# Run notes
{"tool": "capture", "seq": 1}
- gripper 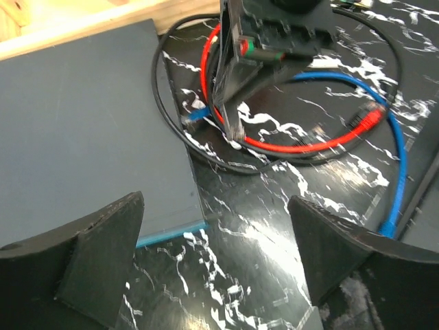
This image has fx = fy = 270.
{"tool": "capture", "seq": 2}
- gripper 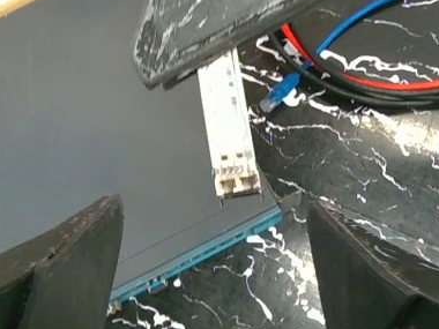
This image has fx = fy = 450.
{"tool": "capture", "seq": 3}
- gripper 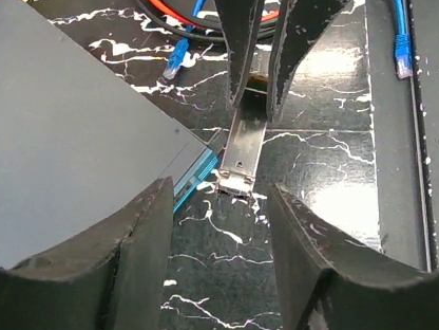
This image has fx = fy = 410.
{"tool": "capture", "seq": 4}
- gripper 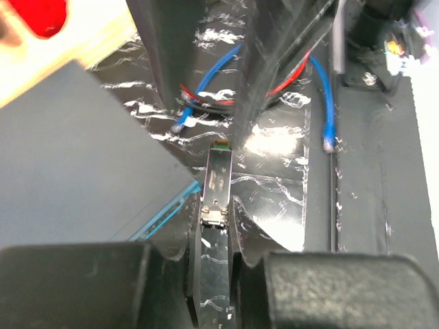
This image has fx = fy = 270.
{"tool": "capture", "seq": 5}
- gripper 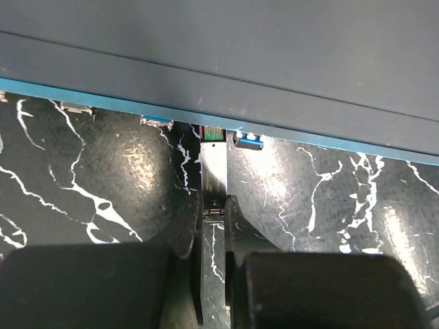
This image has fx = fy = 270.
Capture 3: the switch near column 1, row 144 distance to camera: 37.7 centimetres
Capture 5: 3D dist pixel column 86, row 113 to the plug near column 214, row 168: 7.6 centimetres
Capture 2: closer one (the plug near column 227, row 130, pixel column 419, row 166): the plug near column 227, row 130
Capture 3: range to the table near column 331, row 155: 37.2 centimetres
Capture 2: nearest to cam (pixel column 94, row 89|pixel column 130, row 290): pixel column 130, row 290
